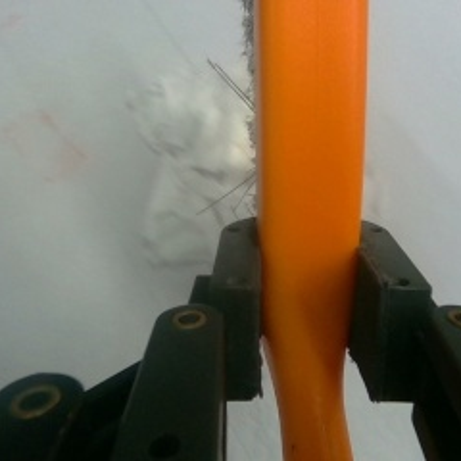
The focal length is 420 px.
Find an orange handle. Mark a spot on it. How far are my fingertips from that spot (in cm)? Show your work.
Where the fingertips would meet: at (297, 254), depth ≈ 11.2 cm
Orange handle: at (312, 31), depth ≈ 8.0 cm
Forward = object depth - fingertip depth = 8.0 - 11.2 = -3.2 cm
Right of the fingertips ≈ 0.0 cm
Down from the fingertips ≈ -4.4 cm
Distance = sqrt(forward^2 + right^2 + down^2) = sqrt((-3.2)^2 + 0.0^2 + (-4.4)^2) = 5.4 cm
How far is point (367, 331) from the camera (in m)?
0.08
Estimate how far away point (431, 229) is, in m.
0.24
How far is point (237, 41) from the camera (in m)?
0.27
